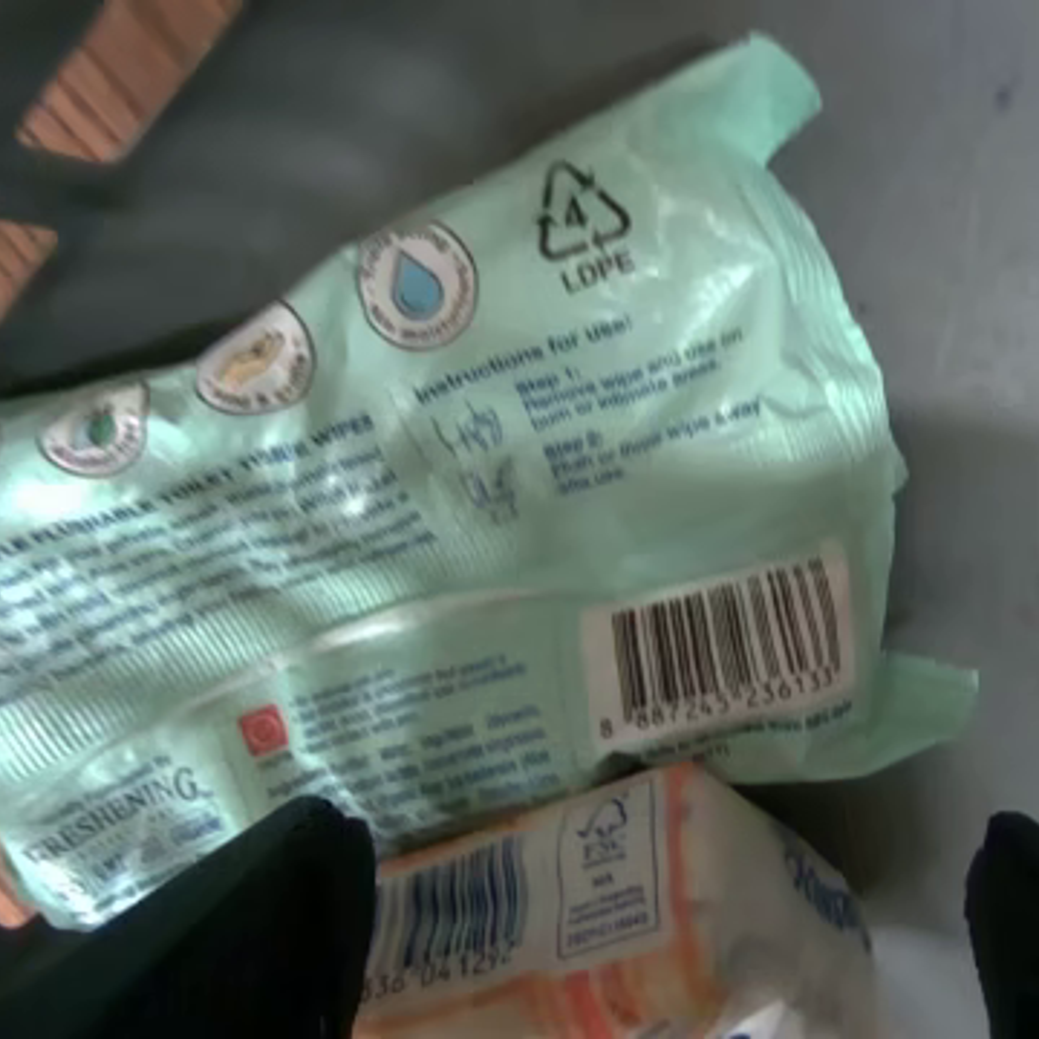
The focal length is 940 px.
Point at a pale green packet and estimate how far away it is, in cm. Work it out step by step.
Pixel: (417, 558)
Edge pixels: (303, 280), (551, 798)
Size in pixels = √((551 − 303)² + (798 − 280)²) = 574 px
Real size ≈ 5.9 cm
Depth = focal length × real size ÷ size in pixels = 940 × 5.9 ÷ 574 = 9.7 cm
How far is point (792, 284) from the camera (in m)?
0.095
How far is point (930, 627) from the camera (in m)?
0.115
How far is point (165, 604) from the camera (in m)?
0.103
